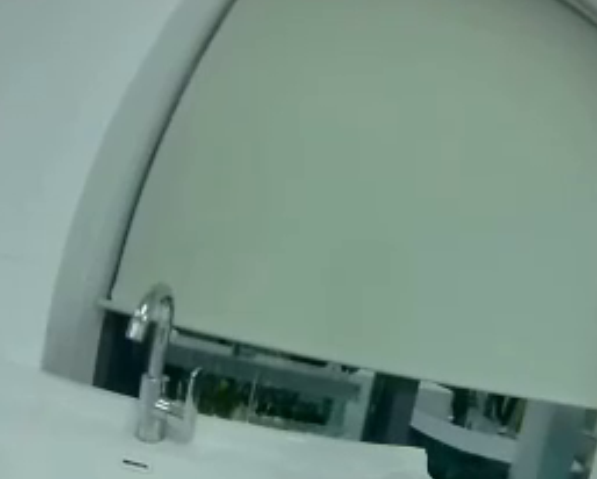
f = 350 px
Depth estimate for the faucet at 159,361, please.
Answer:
About 56.5 centimetres
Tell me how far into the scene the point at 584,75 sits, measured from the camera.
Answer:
About 101.7 centimetres
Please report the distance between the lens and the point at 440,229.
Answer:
About 87.8 centimetres
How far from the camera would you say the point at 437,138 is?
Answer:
About 92.7 centimetres
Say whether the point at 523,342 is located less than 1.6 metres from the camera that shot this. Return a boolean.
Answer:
True
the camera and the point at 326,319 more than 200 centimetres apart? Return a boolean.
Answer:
False
